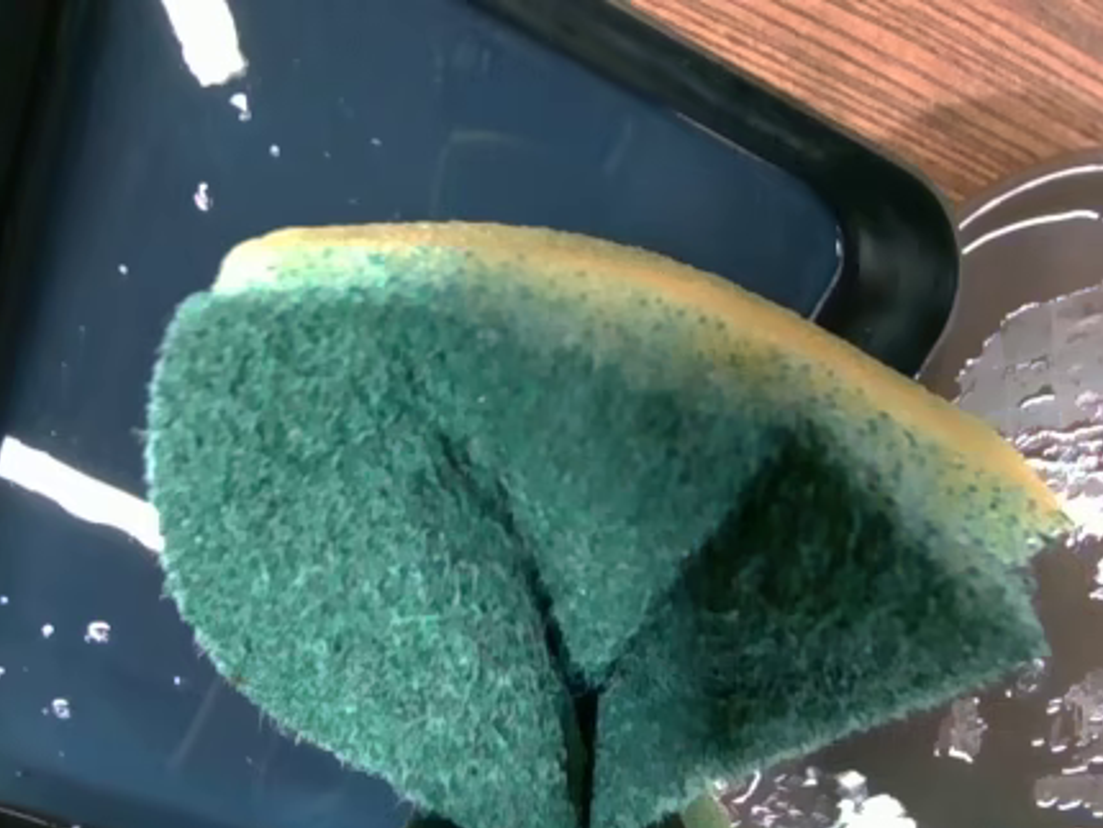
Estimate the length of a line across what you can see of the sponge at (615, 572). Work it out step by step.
Actual span ≈ 6.7 cm
Opposite edges: (174, 315), (876, 724)
Span in the image = √((876 − 174)² + (724 − 315)²) = 812 px
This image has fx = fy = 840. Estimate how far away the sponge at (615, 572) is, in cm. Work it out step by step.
Distance = focal length × actual span / span in the image = 840 × 6.7 / 812 = 6.9 cm
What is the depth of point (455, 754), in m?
0.067
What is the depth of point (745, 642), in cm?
6.7
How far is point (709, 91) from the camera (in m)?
0.159
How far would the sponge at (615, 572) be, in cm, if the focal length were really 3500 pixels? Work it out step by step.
Distance = focal length × actual span / span in the image = 3500 × 6.7 / 812 = 28.9 cm
